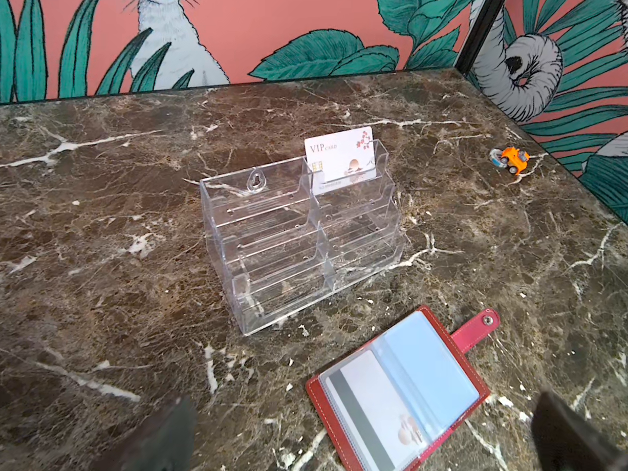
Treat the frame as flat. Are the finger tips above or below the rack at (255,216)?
below
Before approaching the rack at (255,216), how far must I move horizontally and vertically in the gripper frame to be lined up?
left by 0.101 m; down by 0.059 m
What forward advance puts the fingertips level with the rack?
approx. 0.230 m
